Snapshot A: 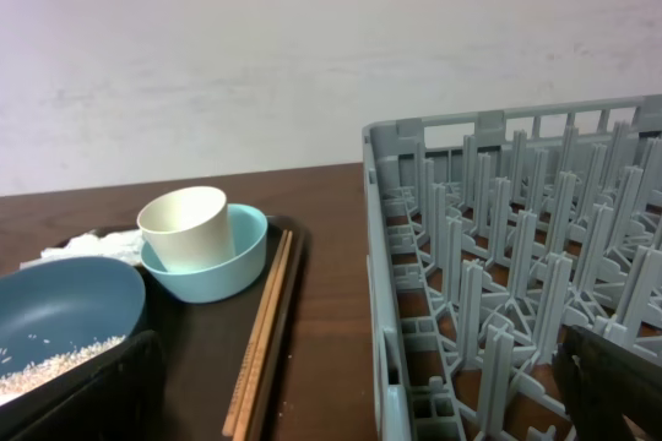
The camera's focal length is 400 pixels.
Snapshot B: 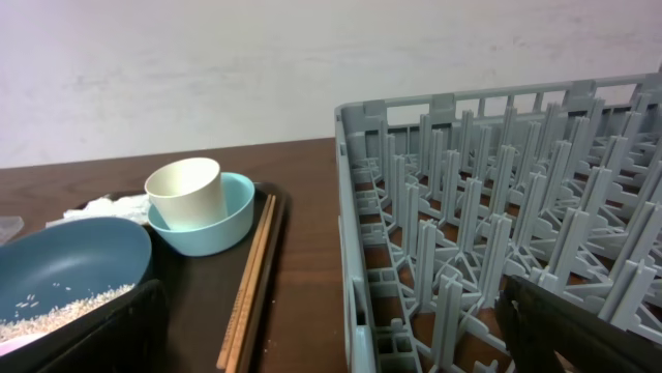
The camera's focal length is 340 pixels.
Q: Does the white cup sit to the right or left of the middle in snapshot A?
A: left
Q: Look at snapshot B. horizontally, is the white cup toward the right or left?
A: left
